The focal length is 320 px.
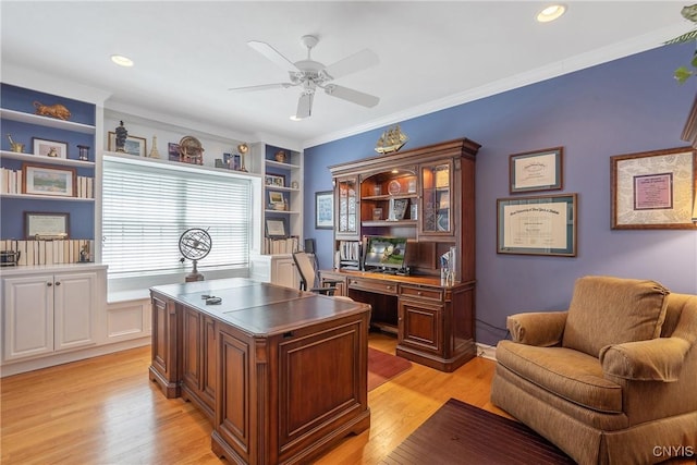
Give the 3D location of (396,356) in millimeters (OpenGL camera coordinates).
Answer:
(501, -1284, -3277)

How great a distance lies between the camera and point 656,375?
1621 mm

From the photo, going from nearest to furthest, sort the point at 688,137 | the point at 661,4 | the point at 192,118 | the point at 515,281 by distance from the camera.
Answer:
the point at 688,137
the point at 661,4
the point at 515,281
the point at 192,118

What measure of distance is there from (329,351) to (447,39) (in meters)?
2.41

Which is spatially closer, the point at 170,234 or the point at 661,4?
the point at 661,4

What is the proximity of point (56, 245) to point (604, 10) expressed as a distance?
198 inches

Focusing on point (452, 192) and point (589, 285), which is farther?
point (452, 192)

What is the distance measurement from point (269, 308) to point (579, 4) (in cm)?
281

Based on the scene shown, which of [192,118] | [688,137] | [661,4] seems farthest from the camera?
[192,118]

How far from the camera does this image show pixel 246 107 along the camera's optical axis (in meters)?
3.76

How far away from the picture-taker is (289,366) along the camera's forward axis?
5.48ft

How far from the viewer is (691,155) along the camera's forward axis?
2.24m

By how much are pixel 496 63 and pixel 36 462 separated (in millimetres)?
4220

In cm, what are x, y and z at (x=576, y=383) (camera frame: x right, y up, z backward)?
(126, -84, -175)

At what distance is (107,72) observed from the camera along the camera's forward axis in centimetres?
296

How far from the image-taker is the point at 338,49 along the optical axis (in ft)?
8.33

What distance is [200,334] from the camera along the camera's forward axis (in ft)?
7.07

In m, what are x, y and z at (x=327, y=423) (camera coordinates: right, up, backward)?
(-0.12, -1.11, -1.85)

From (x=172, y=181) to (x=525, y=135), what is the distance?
4.24 metres

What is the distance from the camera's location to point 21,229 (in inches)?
122

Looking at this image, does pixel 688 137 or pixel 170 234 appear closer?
pixel 688 137

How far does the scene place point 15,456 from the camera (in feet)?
5.94

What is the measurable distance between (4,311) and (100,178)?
4.80ft
